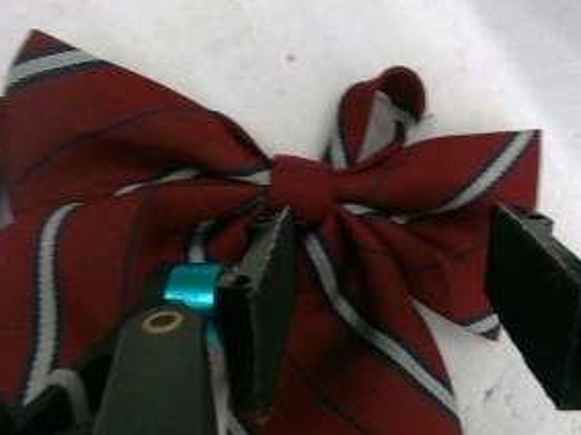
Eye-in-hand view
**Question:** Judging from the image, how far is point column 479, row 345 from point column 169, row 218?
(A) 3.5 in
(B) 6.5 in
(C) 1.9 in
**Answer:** (A)

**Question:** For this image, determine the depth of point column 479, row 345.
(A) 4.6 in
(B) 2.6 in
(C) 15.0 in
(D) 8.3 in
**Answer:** (A)

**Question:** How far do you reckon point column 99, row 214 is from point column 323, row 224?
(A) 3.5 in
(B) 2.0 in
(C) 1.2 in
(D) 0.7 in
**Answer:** (B)

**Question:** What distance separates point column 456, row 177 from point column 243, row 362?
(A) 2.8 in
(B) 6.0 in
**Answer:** (A)

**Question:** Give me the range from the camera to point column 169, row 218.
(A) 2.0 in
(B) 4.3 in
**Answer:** (B)

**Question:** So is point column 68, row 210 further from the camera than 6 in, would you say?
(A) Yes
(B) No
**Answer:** (B)

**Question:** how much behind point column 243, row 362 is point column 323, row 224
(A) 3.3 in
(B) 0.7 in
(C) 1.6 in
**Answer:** (C)

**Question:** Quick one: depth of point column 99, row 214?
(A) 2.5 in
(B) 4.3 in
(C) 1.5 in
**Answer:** (B)

